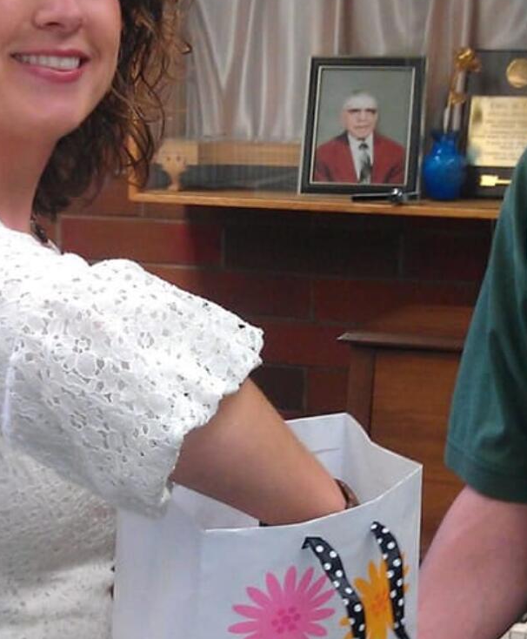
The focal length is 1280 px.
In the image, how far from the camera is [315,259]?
254 centimetres

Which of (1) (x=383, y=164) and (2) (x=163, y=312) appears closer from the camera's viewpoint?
(2) (x=163, y=312)

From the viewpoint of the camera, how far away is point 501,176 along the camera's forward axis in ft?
7.32

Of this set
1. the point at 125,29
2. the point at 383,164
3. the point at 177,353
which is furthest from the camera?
the point at 383,164

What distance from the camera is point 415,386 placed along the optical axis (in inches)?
77.1

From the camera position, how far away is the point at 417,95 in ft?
7.60

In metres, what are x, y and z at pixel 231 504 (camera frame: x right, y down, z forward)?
(-0.02, 0.12, 0.86)

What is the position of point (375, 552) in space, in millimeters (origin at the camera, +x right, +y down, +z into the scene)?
(78, 161, 908)

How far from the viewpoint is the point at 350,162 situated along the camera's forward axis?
2.33 m

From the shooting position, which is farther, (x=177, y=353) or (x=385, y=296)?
(x=385, y=296)

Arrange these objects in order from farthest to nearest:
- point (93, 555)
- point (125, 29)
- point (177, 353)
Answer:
point (125, 29), point (93, 555), point (177, 353)

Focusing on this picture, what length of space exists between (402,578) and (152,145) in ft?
2.74

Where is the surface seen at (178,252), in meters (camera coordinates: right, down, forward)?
(-0.17, -0.14, 2.64)

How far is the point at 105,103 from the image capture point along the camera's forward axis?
4.89 feet

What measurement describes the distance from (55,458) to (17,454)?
256mm

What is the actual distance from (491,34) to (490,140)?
205 mm

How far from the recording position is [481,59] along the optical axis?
2298 millimetres

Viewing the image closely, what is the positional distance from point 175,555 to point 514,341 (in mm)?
605

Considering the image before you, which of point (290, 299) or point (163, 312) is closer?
point (163, 312)

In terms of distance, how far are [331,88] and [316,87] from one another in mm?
32

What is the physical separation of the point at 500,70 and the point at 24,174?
50.3 inches

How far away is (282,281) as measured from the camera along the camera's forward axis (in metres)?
2.56

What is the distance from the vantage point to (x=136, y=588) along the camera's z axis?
0.92 meters
